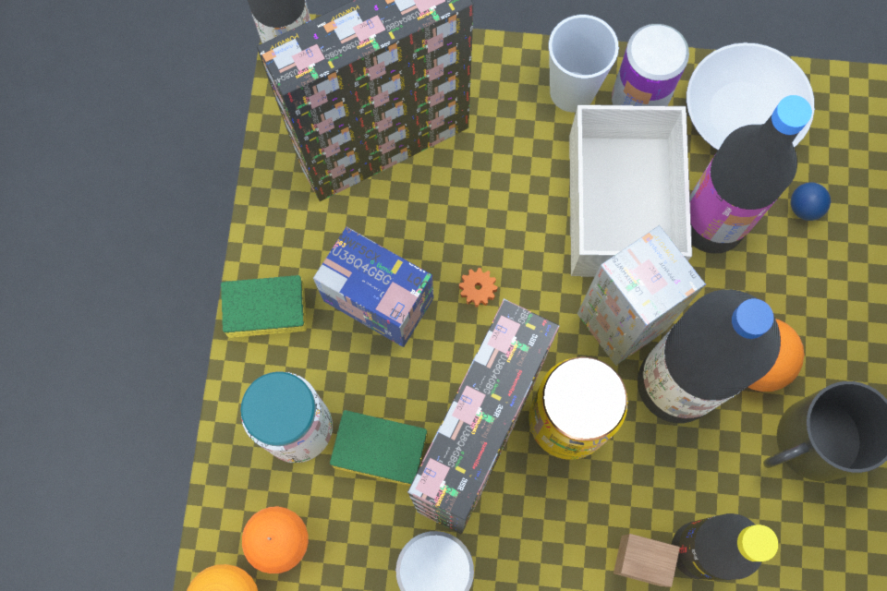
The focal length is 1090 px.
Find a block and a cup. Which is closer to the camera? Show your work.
Block: pixel (646, 560), depth ≈ 108.5 cm
Cup: pixel (582, 56), depth ≈ 124.2 cm
Depths: 108.5 < 124.2
Answer: block
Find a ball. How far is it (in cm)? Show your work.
Pixel: (810, 201)
Edges: (791, 201), (830, 201)
Apparent size = 830 - 791 = 39 px
True size ≈ 4.1 cm
Distance = focal length · true size / apparent size = 1090 · 4.1 / 39 = 114.6 cm
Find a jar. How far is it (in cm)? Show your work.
Pixel: (286, 416)
Edges: (259, 444), (314, 390)
Apparent size = √((314 - 259)² + (444 - 390)²) = 77 px
True size ≈ 7.2 cm
Distance = focal length · true size / apparent size = 1090 · 7.2 / 77 = 101.9 cm
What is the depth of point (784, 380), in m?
1.129
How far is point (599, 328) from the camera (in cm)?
115.7
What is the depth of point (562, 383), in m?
1.040
